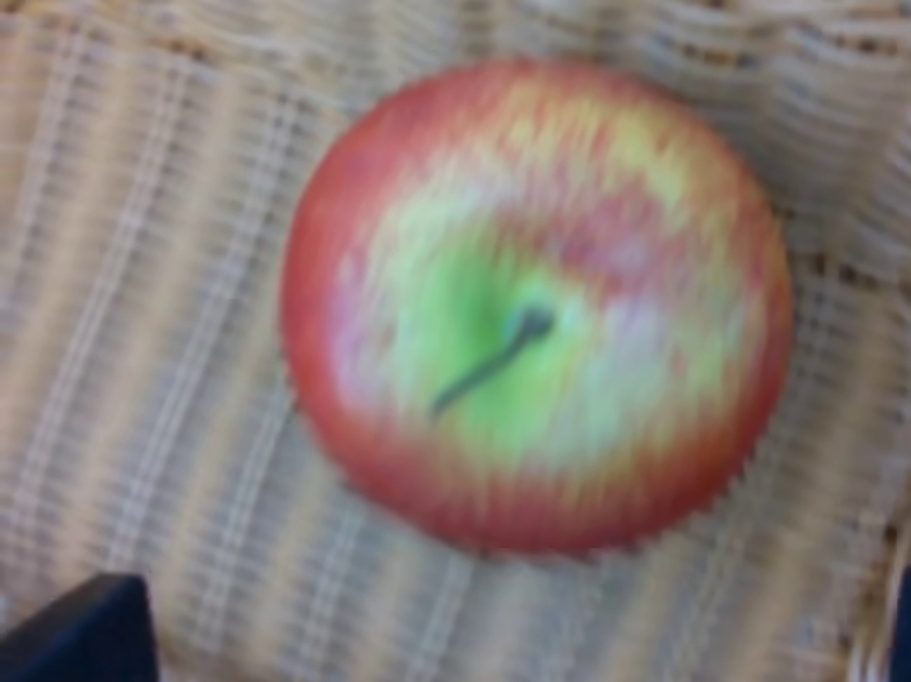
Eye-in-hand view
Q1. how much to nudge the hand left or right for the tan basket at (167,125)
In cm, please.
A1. Close to 7.5 cm to the left.

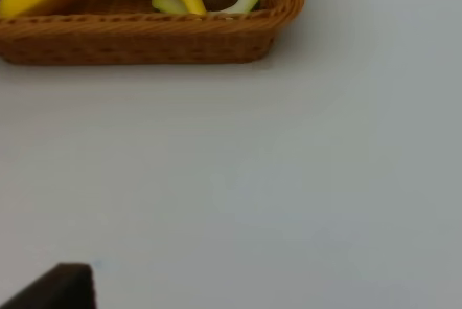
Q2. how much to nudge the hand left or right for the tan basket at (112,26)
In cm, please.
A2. Close to 13.6 cm to the left.

